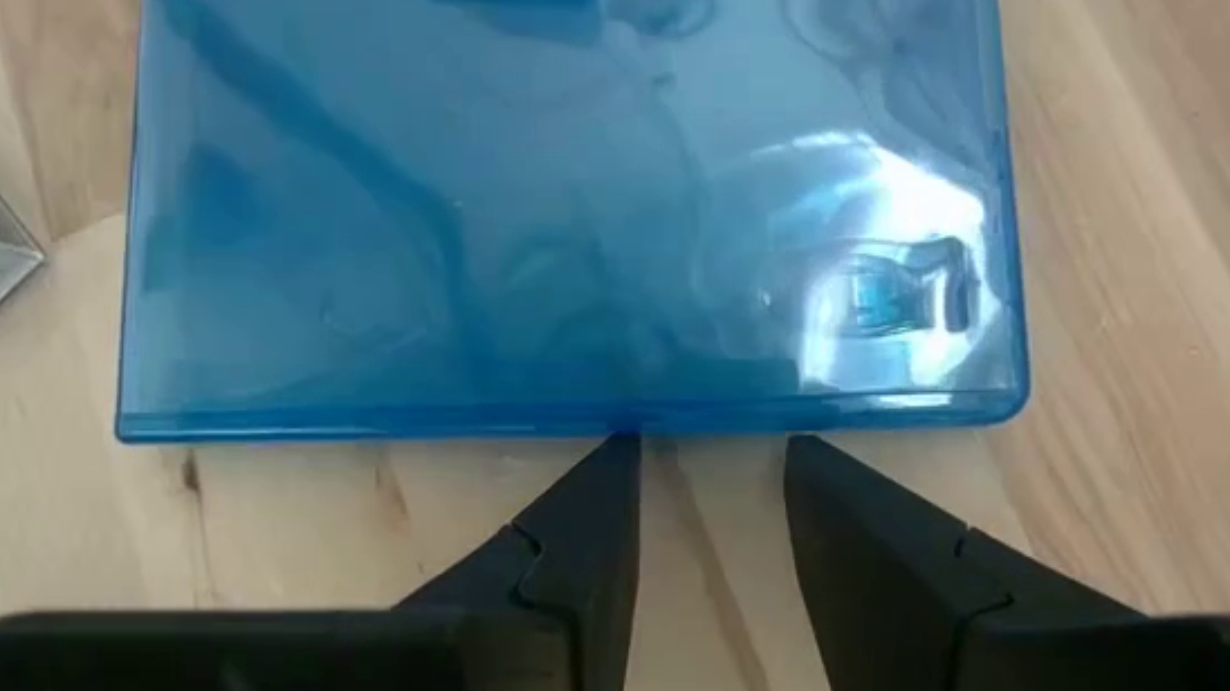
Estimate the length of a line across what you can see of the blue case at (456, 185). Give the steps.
Actual size: about 13.7 cm
Edges: (133, 185), (1011, 185)
Size in the image = 1011 - 133 = 878 px
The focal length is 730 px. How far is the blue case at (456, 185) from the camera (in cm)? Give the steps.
Distance = focal length * actual size / size in the image = 730 * 13.7 / 878 = 11.4 cm
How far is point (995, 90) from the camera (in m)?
0.112
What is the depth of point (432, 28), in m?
0.116
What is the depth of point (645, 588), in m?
0.113
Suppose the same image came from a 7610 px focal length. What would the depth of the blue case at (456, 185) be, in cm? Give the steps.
Distance = focal length * actual size / size in the image = 7610 * 13.7 / 878 = 118.7 cm
